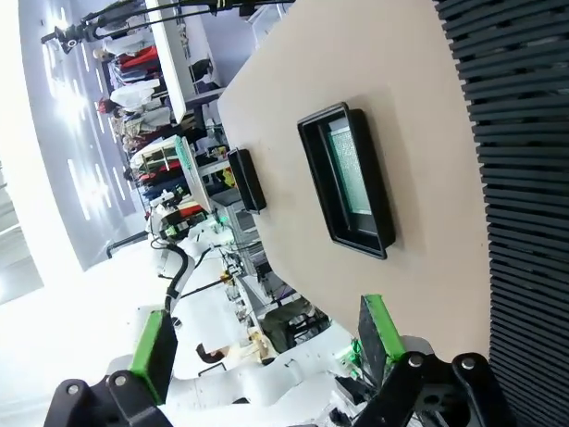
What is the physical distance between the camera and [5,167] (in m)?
3.171

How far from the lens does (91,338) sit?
370.4cm

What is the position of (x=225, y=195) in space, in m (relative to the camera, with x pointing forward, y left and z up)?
(2.954, 0.528, 0.158)

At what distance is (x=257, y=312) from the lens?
8.684 ft

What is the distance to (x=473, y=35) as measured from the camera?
184mm

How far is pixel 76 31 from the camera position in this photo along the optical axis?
1038 millimetres

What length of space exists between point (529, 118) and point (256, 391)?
94.7 cm

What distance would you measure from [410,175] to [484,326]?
179 millimetres

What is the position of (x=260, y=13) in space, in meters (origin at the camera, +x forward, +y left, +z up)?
(2.096, 0.169, 1.429)

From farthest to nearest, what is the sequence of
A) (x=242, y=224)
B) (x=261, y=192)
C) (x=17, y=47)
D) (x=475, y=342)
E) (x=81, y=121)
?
1. (x=81, y=121)
2. (x=17, y=47)
3. (x=242, y=224)
4. (x=261, y=192)
5. (x=475, y=342)

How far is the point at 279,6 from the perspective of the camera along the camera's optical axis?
186.3 centimetres

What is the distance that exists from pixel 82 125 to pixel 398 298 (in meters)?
6.982

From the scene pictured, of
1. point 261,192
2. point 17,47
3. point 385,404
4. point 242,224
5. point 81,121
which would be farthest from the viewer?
point 81,121

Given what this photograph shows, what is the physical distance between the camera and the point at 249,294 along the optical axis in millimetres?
2752

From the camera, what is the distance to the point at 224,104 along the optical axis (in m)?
0.933

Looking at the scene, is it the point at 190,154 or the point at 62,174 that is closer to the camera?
the point at 190,154

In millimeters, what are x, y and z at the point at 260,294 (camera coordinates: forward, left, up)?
(2989, 219, -734)

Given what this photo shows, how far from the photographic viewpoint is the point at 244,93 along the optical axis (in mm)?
734

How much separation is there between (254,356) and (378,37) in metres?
3.000

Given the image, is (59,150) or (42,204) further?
(59,150)

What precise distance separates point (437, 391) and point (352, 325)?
0.586m

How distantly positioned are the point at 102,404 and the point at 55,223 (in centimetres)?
446.5

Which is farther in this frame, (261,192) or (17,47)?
(17,47)
